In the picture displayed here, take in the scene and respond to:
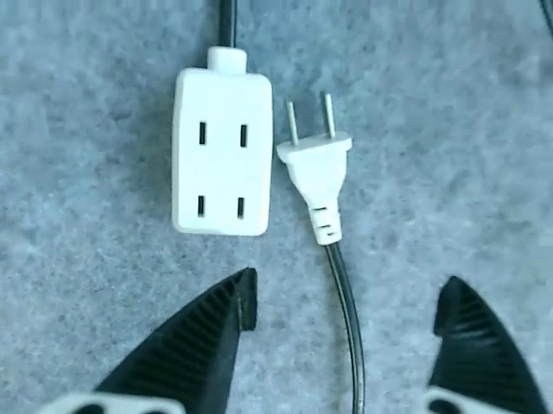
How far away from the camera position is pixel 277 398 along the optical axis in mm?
165

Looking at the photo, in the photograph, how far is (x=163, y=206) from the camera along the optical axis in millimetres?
133

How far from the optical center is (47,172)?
0.125 metres

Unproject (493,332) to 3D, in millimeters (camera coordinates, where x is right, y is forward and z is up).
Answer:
(49, 92, -30)

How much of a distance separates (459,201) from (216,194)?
0.091 m

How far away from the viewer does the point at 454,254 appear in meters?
0.153

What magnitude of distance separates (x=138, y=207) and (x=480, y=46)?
12.6cm

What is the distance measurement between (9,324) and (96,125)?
0.265 feet

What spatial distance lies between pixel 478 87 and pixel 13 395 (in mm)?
206

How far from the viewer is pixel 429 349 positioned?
6.55 inches

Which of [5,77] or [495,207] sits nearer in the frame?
[5,77]

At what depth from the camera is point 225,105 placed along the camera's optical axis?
0.106 meters

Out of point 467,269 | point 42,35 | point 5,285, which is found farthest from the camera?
point 467,269

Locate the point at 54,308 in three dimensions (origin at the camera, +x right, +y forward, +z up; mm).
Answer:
(-83, 140, -36)

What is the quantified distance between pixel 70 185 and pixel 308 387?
121mm

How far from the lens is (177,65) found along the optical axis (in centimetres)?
11.9

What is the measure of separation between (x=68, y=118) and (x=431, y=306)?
14.8 cm

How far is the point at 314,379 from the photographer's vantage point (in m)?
0.164

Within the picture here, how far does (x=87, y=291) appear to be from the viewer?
0.139 m

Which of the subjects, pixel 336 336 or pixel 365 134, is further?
pixel 336 336

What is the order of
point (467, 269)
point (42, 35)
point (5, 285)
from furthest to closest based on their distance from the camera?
point (467, 269), point (5, 285), point (42, 35)

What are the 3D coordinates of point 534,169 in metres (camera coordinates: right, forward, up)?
(0.092, 0.146, 0.014)
